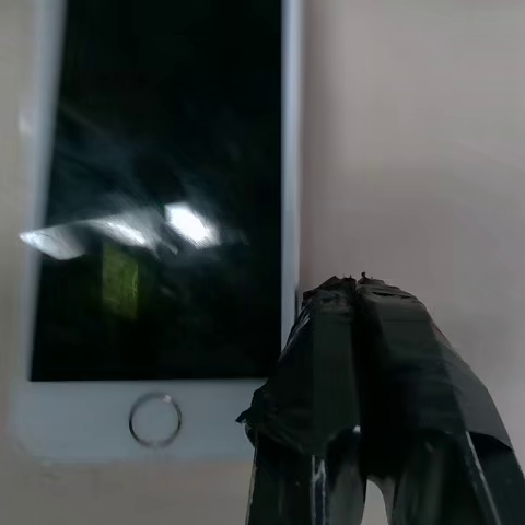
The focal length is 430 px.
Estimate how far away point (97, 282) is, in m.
0.096
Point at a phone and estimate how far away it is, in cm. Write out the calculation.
Location: (161, 119)
Endpoints: (28, 226), (296, 234)
Span in pixels = sqrt((296 - 28)^2 + (234 - 226)^2) = 268 px
Physical span ≈ 6.1 cm
Distance = focal length * physical span / span in pixels = 430 * 6.1 / 268 = 9.8 cm
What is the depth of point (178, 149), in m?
0.099
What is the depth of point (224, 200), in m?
0.099
